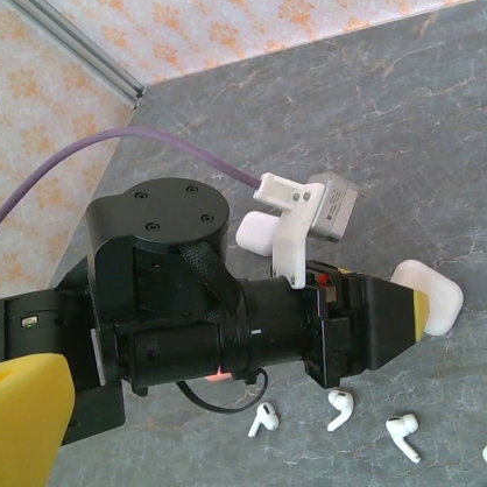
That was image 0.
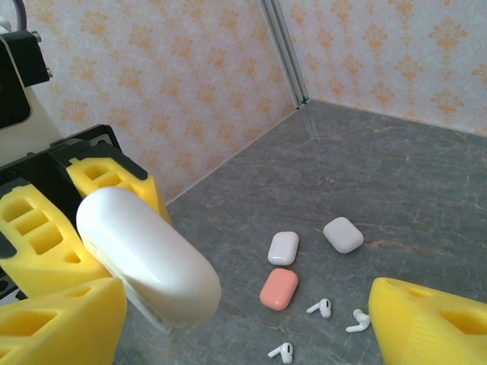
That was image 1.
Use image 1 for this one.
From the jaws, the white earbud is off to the right as seen in the photo.
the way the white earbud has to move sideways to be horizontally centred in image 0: left.
